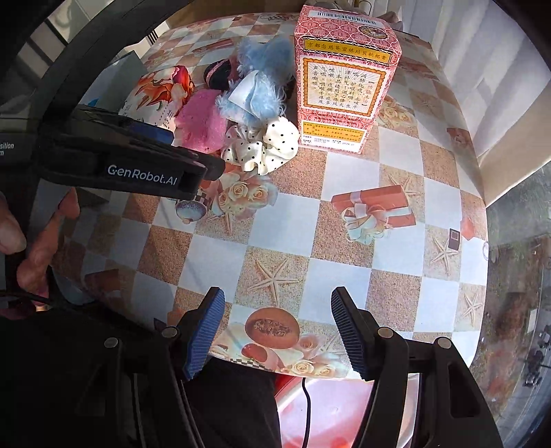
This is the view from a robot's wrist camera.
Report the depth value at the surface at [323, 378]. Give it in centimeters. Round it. Roughly 18 cm.
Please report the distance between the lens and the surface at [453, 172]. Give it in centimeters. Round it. Roughly 21 cm.
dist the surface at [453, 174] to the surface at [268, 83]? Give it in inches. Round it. Roughly 10 in.
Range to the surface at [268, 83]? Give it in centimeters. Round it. Roughly 18 cm.
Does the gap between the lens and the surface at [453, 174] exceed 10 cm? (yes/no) Yes.
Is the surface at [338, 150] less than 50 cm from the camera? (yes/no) Yes.
